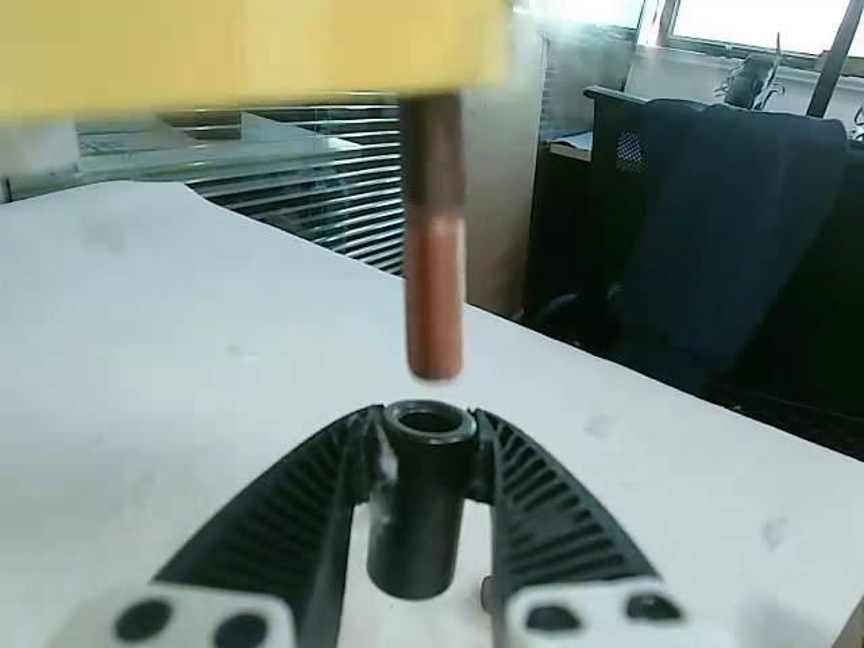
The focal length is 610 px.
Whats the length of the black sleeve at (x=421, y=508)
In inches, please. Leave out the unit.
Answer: 1.7
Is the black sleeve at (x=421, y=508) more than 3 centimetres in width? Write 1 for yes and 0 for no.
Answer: 0
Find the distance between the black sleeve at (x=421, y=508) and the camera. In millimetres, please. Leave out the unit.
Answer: 121
